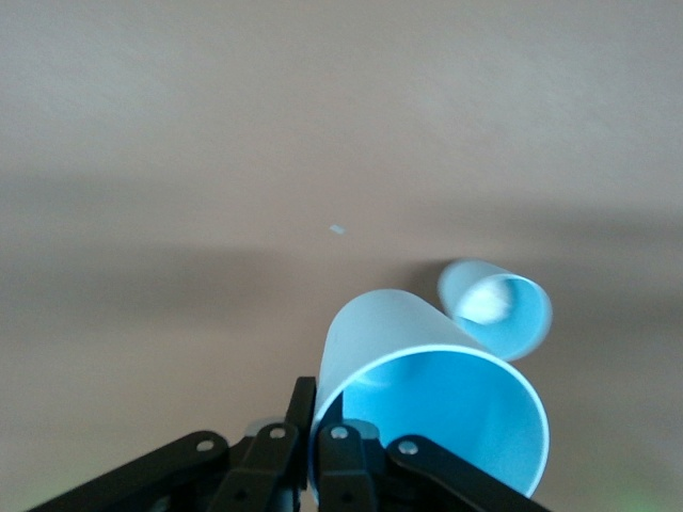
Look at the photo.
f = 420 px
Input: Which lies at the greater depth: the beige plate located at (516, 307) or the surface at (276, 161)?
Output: Beige plate not found
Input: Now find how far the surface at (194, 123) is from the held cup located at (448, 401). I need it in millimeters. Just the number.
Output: 303
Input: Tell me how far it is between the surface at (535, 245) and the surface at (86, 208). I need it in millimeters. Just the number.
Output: 421
